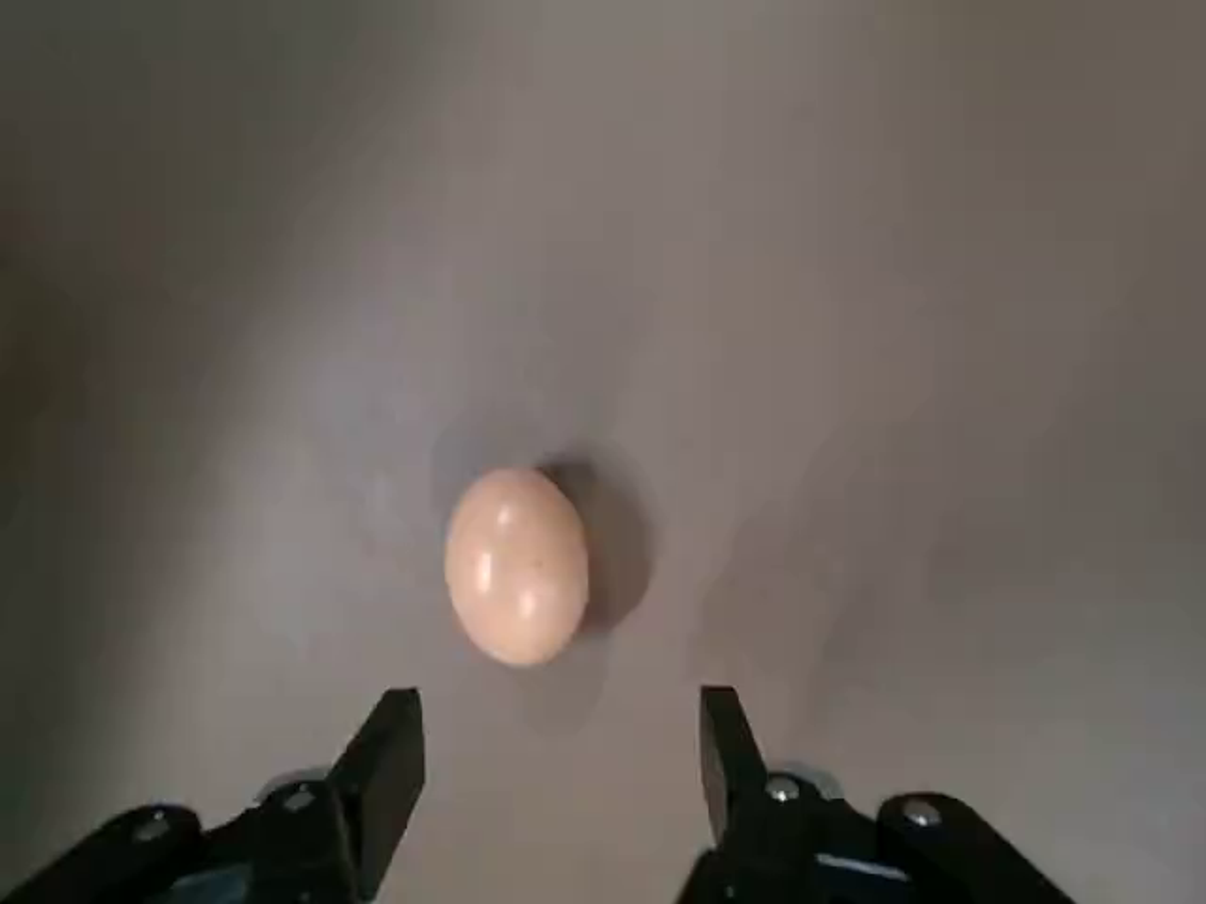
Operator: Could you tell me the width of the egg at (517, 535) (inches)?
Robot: Approximately 1.7 in.
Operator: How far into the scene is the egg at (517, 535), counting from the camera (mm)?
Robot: 208 mm.
